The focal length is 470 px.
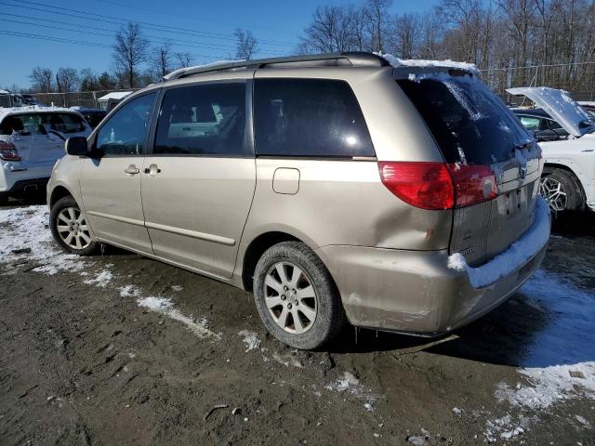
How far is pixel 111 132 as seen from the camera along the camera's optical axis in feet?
14.6

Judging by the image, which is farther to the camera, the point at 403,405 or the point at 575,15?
the point at 575,15

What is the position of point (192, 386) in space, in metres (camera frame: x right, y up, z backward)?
(-0.62, -0.97, -2.78)

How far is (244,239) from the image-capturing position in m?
3.19

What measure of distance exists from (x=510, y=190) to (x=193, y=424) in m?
2.24

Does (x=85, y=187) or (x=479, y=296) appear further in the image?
(x=85, y=187)

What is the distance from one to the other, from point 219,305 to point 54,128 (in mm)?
6547

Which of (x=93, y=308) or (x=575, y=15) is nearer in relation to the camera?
(x=93, y=308)

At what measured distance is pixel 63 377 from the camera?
9.47ft

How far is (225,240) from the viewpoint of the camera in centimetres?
333

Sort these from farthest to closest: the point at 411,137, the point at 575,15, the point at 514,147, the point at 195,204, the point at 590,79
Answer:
the point at 575,15
the point at 590,79
the point at 195,204
the point at 514,147
the point at 411,137

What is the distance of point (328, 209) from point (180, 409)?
1378mm

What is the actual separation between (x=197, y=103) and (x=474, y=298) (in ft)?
8.03

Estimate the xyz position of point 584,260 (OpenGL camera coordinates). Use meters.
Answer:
(2.87, -0.38, -4.67)

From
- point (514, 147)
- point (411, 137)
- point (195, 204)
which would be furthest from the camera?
point (195, 204)

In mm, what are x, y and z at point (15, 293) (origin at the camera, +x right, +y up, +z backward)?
(-2573, -640, -4254)

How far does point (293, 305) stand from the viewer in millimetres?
3045

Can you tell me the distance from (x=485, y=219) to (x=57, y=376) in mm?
2737

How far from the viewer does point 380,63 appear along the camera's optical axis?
272 centimetres

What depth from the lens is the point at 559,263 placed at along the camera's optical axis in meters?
4.60

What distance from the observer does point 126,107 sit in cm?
435

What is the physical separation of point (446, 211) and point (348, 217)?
0.52 meters

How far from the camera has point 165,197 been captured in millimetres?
3703
